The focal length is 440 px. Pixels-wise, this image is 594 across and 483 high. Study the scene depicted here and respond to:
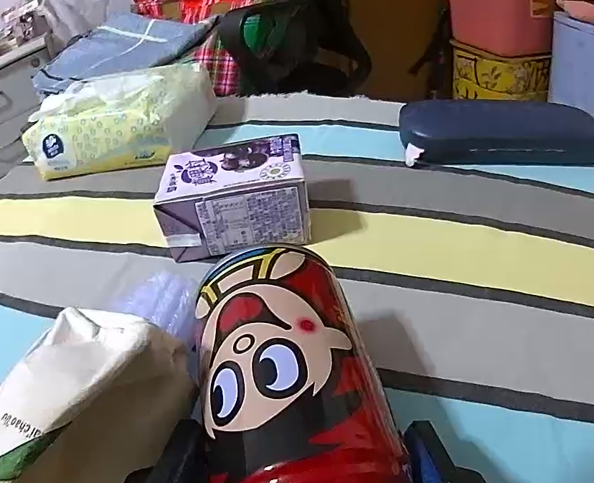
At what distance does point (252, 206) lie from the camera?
0.648 ft

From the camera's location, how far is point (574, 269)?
0.18 m

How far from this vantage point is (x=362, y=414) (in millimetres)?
89

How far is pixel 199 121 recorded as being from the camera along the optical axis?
0.32 metres

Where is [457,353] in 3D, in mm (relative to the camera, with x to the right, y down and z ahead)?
(60, 40, 153)

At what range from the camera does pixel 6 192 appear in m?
0.33

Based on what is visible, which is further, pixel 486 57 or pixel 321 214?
pixel 486 57

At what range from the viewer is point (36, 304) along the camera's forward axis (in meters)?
0.20

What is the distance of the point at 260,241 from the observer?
0.21 metres

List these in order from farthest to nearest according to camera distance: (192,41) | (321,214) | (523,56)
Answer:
(523,56), (192,41), (321,214)

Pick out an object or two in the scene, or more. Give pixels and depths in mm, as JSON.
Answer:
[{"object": "red cartoon-face tin can", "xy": [300, 399], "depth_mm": 89}]

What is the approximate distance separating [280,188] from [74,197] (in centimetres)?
17.8

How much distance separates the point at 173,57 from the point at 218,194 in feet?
1.65

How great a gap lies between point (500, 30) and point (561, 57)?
0.13m

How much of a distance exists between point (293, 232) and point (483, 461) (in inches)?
5.10

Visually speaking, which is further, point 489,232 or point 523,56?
point 523,56

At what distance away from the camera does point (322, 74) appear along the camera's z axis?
31.25 inches

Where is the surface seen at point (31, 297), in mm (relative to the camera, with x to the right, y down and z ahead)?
(-145, 25, 209)
